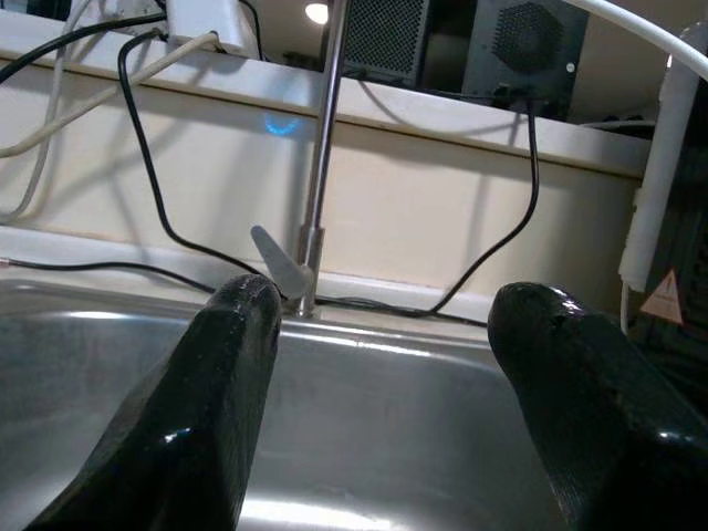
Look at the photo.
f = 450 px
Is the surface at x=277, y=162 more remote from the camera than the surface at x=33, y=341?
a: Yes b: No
a
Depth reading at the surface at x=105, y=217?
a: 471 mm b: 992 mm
a
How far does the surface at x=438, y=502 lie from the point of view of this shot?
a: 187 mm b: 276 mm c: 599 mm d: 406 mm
d
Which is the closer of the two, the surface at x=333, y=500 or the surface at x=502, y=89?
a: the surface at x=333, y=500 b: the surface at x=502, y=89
a
